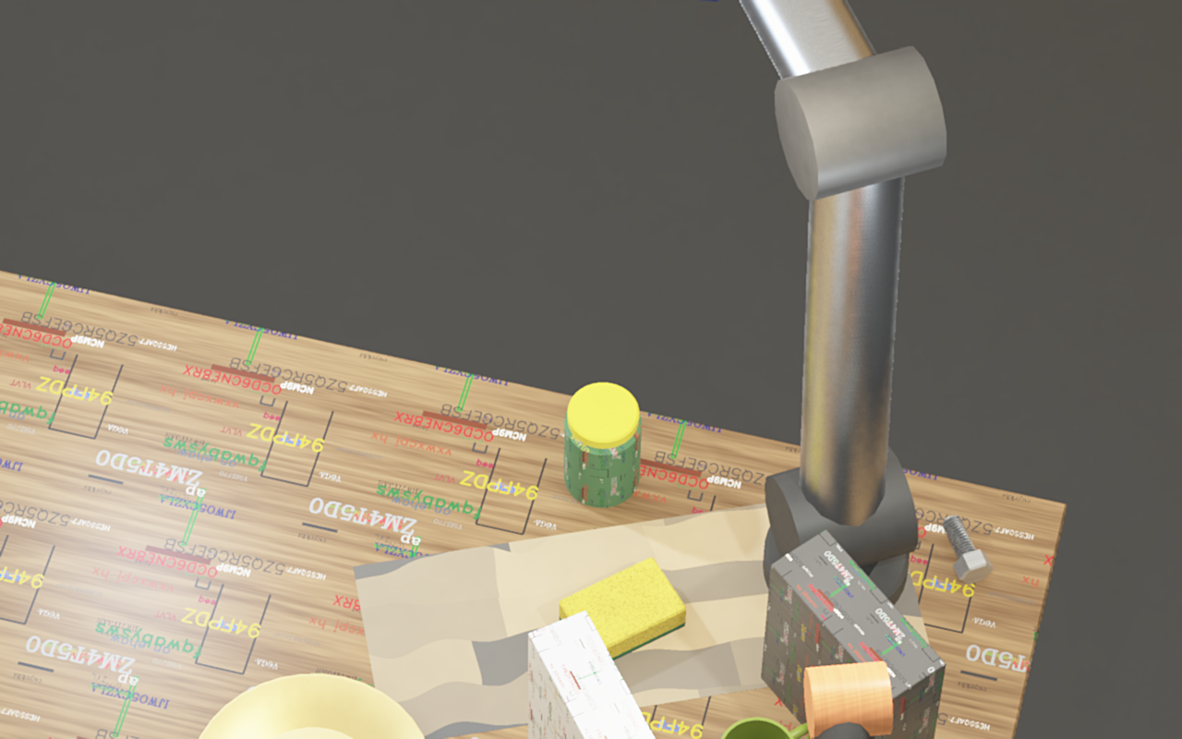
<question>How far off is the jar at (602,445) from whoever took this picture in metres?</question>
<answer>4.2</answer>
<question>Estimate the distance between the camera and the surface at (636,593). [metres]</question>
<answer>4.2</answer>
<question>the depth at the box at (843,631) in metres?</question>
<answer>4.0</answer>
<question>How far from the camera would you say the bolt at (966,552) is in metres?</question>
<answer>4.3</answer>
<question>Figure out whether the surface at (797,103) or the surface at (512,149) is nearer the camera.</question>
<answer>surface at (797,103)</answer>
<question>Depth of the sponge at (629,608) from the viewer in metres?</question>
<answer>4.2</answer>
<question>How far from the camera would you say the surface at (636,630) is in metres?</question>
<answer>4.2</answer>
